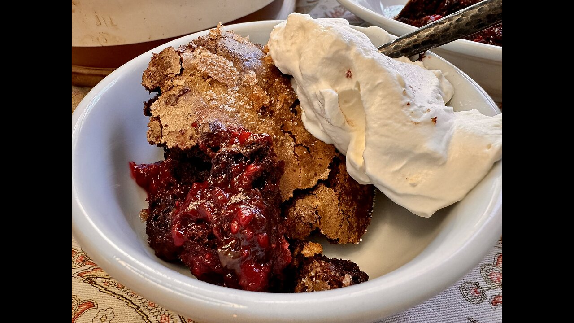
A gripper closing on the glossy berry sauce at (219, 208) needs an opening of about six centimetres.
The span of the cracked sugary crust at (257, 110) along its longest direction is ten centimetres.
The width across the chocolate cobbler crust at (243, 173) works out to six centimetres.
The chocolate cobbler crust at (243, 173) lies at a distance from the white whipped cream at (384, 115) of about five centimetres.
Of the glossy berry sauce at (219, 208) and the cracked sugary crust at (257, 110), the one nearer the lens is the glossy berry sauce.
